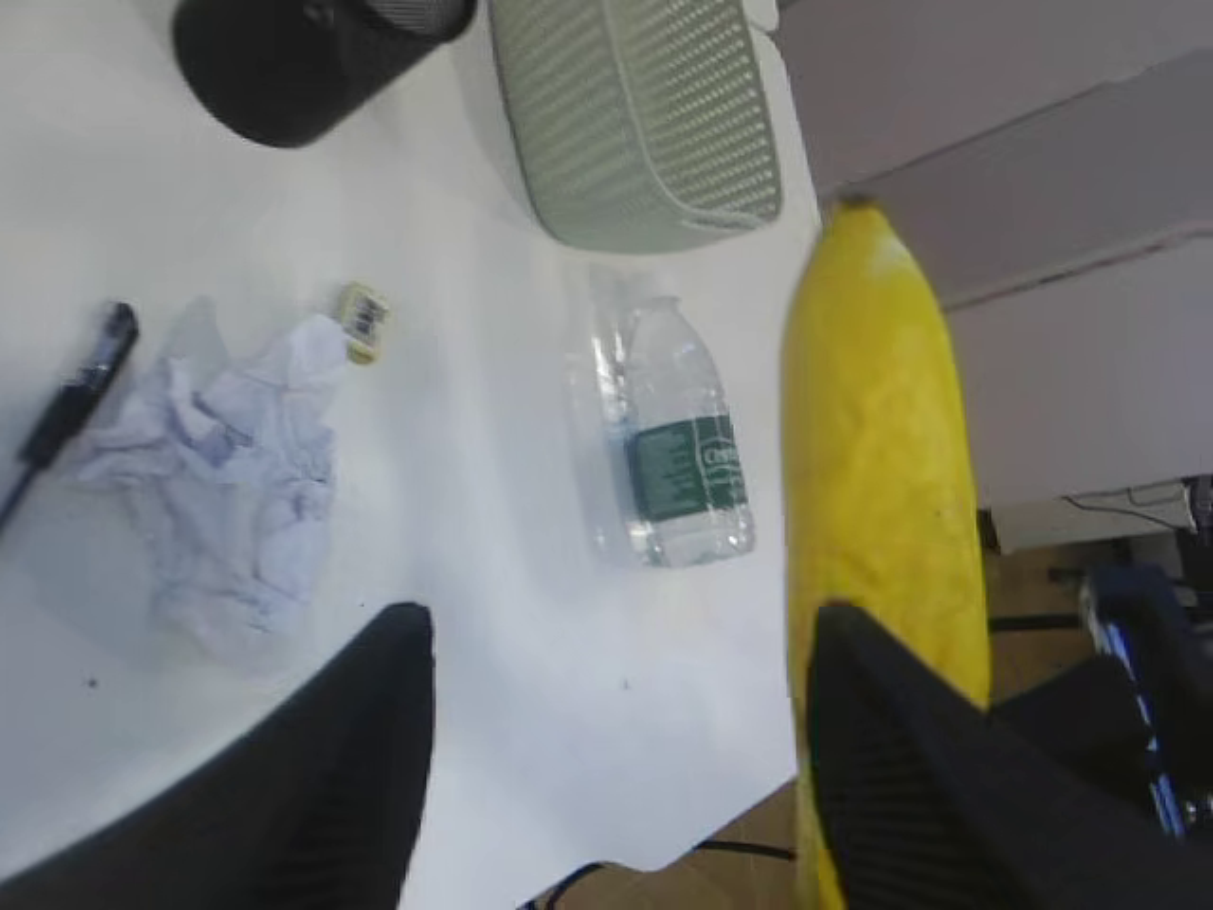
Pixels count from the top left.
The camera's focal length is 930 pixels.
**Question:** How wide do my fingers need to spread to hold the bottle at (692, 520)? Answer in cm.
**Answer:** 6.3

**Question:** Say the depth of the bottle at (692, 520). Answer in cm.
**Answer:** 51.1

